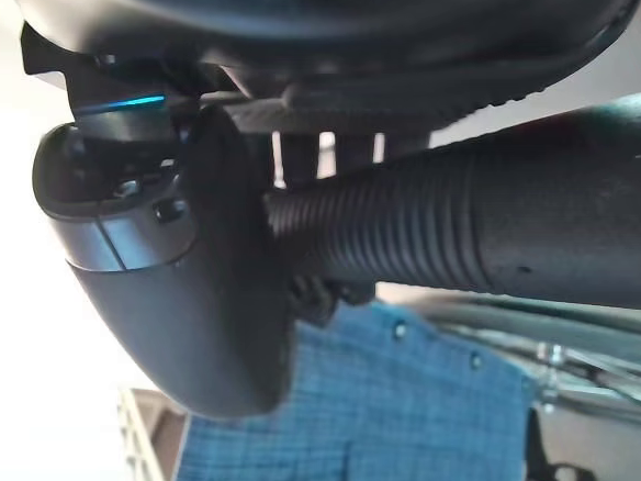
Query: The spot at pixel (x=211, y=188) — depth? Answer in a sentence.
Result: Relative to the camera, the spot at pixel (x=211, y=188) sits at a depth of 6.1 centimeters.
Query: The spot at pixel (x=37, y=29) is how far from the camera? Answer in a sentence.
Result: The camera sees the spot at pixel (x=37, y=29) at a depth of 4.7 centimeters.
Query: Give me the range from the camera to the spot at pixel (x=263, y=358). Answer in a sentence.
Result: From where the picture was taken, the spot at pixel (x=263, y=358) is about 8.5 centimeters away.
Query: Out of the spot at pixel (x=296, y=305) and the spot at pixel (x=425, y=163), which one is the farther away? Answer in a sentence.
Result: Comparing the spot at pixel (x=425, y=163) and the spot at pixel (x=296, y=305), the more distant object is the spot at pixel (x=296, y=305).
